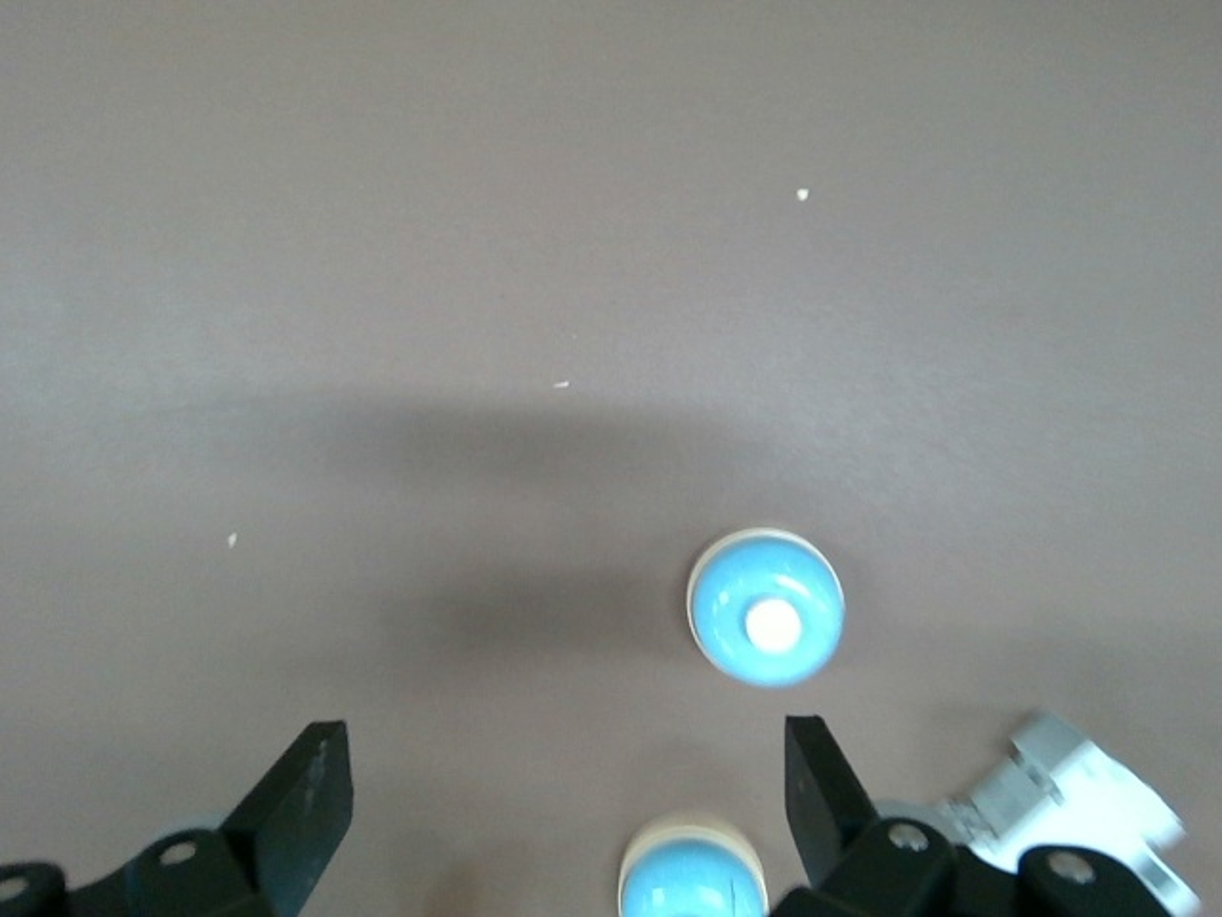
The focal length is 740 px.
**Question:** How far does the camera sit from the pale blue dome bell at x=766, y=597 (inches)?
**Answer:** About 11.1 inches.

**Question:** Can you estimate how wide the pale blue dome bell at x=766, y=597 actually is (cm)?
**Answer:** It measures about 6.0 centimeters.

